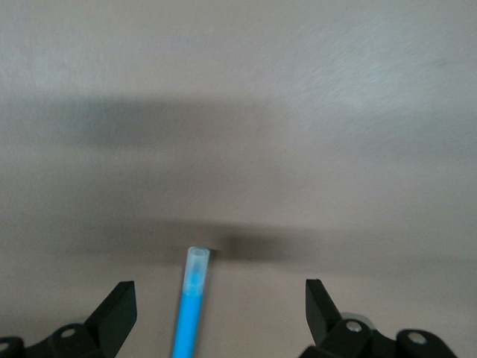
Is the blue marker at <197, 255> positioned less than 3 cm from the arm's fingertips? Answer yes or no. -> No.
